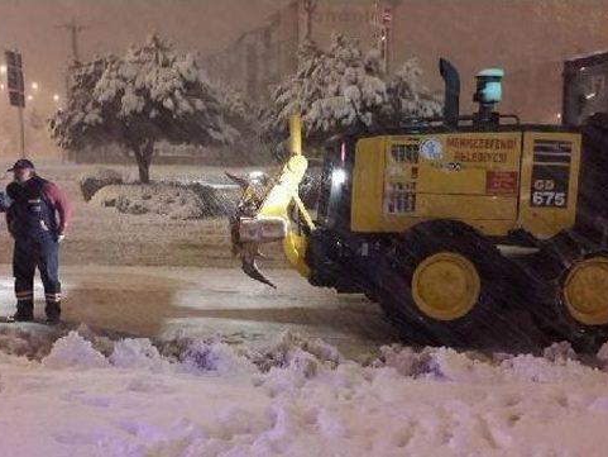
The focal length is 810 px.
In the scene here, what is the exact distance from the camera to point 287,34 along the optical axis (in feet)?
134

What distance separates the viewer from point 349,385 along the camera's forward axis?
217 inches

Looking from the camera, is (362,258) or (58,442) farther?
(362,258)

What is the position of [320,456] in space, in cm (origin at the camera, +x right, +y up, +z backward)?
(8, -116, -411)

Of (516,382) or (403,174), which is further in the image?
(403,174)

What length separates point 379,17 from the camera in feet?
75.3

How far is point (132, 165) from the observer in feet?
131

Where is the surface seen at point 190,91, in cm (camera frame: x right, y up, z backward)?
(-310, 372, -2190)

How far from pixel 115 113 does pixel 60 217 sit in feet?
46.6

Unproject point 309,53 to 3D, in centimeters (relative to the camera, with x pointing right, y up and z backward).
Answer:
(14, 482, -2237)

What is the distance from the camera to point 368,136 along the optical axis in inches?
307

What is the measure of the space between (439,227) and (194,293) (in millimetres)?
3548

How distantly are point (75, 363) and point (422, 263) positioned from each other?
3.34 m

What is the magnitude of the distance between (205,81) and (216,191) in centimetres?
318

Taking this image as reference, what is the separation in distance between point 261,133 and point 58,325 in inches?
653

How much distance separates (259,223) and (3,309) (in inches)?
119

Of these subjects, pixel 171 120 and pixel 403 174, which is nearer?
pixel 403 174

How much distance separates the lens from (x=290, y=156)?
325 inches

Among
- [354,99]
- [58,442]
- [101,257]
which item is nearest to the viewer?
[58,442]

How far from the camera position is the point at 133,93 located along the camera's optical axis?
69.5 ft

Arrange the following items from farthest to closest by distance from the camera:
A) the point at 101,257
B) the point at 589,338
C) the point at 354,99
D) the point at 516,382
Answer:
the point at 354,99
the point at 101,257
the point at 589,338
the point at 516,382

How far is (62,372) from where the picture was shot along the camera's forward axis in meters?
5.41

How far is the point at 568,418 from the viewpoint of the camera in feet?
15.5
